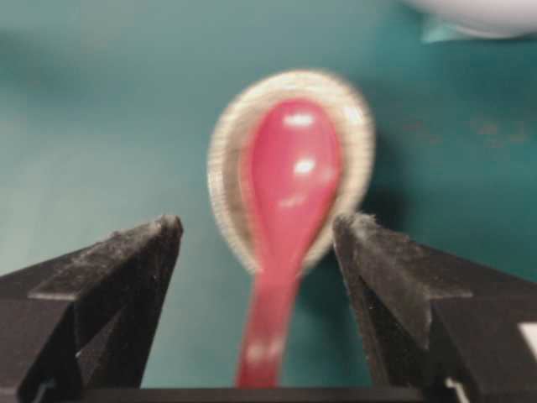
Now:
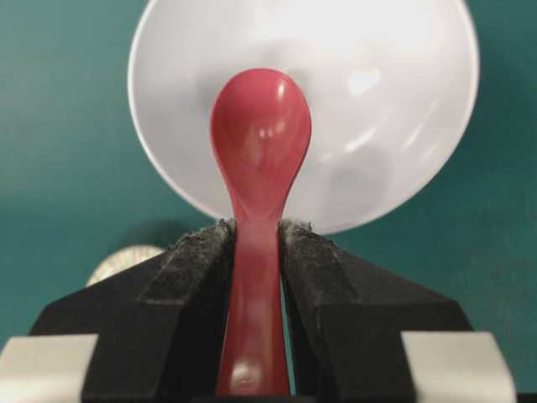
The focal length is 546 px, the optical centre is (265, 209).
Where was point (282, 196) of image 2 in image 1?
moved
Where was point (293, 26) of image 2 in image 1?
out of view
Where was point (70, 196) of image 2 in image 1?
[213, 58]
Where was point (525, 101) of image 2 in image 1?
out of view
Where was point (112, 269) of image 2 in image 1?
[268, 85]
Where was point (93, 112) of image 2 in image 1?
out of view
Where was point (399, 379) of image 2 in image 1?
on the gripper
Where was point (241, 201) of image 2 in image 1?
moved
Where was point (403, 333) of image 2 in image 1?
on the gripper
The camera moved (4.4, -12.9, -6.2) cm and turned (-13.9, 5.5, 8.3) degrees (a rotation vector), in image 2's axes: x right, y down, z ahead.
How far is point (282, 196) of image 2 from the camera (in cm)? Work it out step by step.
In image 1: it moved, so can't triangulate
Estimated depth ≈ 17.1 cm
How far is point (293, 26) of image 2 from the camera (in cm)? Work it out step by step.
In image 1: out of view, so can't triangulate
Estimated depth ≈ 29.0 cm
